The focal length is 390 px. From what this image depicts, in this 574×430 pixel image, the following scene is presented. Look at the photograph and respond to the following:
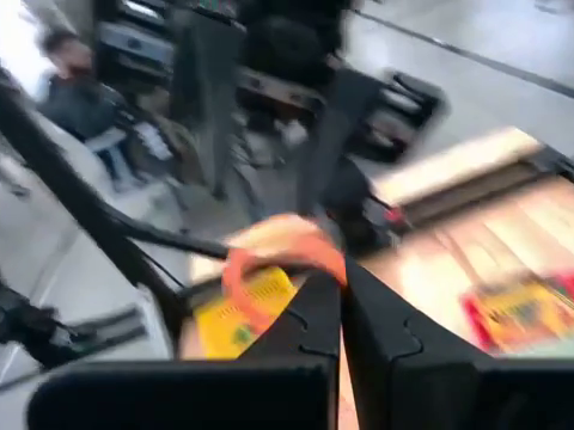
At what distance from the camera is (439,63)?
3226 mm

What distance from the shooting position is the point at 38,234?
11.324ft

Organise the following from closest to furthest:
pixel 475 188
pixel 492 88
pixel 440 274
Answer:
pixel 440 274 → pixel 475 188 → pixel 492 88

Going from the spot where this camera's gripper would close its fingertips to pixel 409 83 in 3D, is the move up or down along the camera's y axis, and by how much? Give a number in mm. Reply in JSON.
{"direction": "up", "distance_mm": 90}

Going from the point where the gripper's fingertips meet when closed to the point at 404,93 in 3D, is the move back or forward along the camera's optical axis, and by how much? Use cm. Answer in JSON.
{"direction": "forward", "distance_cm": 10.2}

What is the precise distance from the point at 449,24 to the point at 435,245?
13.755ft

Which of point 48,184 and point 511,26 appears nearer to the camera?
point 48,184

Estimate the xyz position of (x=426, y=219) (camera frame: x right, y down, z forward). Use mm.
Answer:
(245, 7, 671)

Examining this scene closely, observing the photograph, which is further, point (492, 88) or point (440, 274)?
point (492, 88)

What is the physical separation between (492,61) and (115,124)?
2.789m

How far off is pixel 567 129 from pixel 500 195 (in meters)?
1.851

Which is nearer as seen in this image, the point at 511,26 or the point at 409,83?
the point at 409,83

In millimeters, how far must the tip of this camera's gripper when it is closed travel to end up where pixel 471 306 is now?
417

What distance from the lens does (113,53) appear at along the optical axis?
0.197 m

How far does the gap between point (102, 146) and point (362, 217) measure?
1.895 metres

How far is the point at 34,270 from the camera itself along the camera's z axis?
9.712ft

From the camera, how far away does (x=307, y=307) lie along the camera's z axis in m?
0.076

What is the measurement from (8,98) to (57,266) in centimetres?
278.2

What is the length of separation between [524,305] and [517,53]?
3249 mm

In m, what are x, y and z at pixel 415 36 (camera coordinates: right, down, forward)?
(1.371, -1.905, 4.047)

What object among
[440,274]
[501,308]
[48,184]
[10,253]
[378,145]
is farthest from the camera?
[10,253]

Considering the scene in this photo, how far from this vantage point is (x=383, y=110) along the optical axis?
217 mm

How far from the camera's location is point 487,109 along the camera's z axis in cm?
248.9

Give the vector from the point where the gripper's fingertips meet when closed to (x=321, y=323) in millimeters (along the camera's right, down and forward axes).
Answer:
(-10, 2, -39)

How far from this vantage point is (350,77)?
0.187 m

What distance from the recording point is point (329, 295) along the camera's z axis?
81 millimetres

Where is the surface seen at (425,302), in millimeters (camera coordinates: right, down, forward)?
(201, 128, 556)
